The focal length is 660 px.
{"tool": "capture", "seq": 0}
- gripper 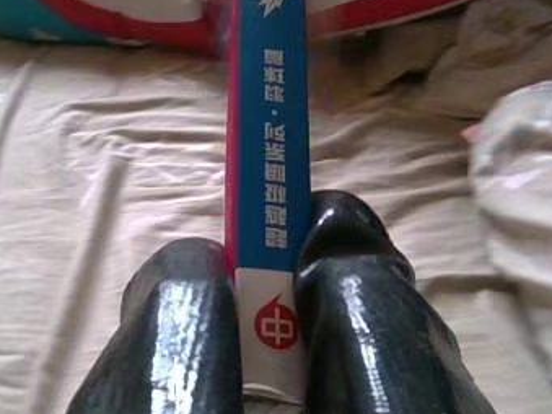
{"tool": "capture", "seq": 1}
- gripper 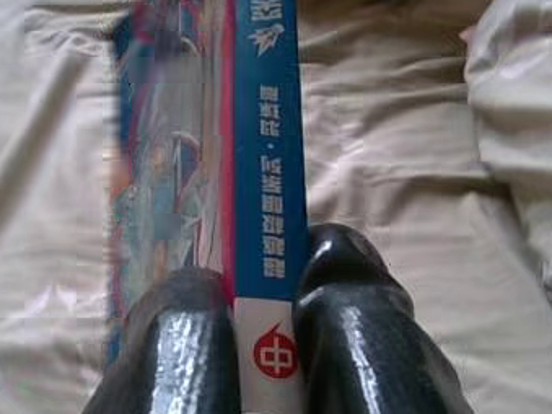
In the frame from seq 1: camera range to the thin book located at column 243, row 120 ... 9 cm.
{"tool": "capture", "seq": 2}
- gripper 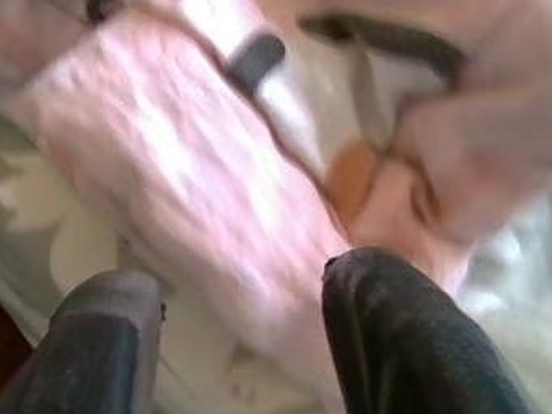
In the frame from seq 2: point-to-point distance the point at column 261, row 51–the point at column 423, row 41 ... 4 cm.
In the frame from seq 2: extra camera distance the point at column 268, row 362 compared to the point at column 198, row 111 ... 4 cm.
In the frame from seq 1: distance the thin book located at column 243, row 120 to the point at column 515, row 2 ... 51 cm.
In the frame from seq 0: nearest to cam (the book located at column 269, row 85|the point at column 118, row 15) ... The book located at column 269, row 85.
